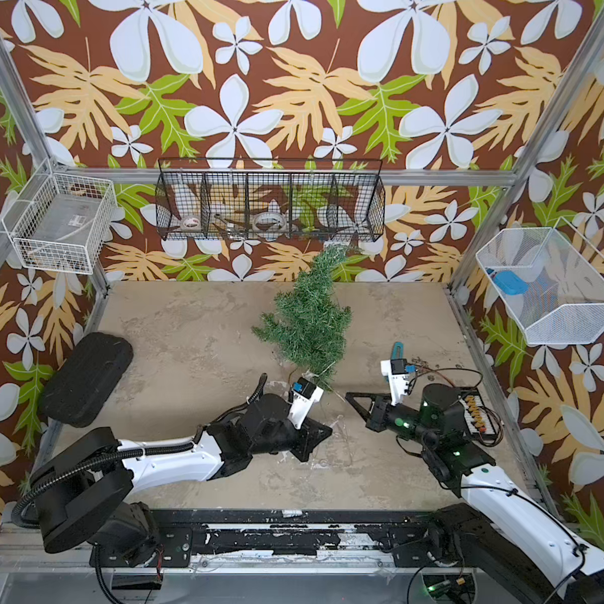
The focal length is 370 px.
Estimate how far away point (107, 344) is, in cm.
101.0
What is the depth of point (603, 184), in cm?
72.6
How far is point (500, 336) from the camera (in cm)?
105.0
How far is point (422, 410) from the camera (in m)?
0.66
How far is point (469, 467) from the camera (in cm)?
58.9
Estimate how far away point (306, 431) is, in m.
0.69
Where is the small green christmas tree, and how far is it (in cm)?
(308, 324), 79.0 cm
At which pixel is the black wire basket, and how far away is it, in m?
(259, 199), 0.986 m
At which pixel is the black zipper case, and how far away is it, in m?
(90, 369), 0.956 m
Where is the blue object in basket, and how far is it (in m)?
(512, 283), 0.874 m
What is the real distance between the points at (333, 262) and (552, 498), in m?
0.77
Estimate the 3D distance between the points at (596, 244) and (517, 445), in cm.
50.4
